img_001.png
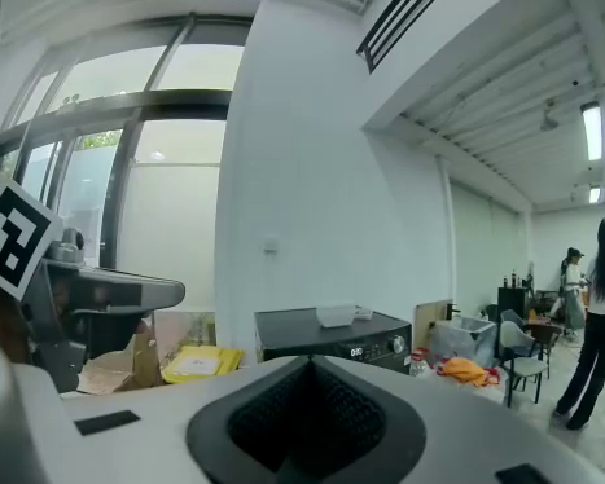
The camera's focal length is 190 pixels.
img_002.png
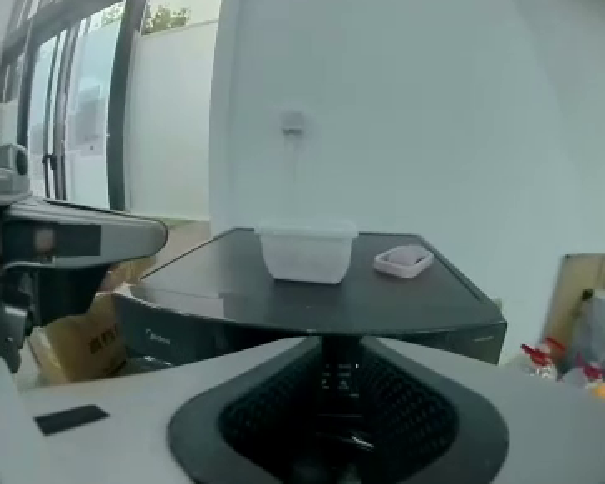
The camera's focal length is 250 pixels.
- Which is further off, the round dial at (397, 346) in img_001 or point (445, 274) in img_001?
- Point (445, 274) in img_001.
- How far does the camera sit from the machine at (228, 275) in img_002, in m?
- Approximately 0.46 m.
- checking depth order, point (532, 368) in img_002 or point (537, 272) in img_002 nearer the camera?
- Point (532, 368) in img_002.
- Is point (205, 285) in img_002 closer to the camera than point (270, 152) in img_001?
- Yes.
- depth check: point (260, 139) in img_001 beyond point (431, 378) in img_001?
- Yes.
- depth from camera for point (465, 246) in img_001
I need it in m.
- Approximately 2.26 m.
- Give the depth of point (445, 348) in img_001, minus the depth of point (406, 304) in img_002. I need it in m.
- 1.09 m.
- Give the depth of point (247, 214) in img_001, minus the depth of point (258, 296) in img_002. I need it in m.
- 0.97 m.
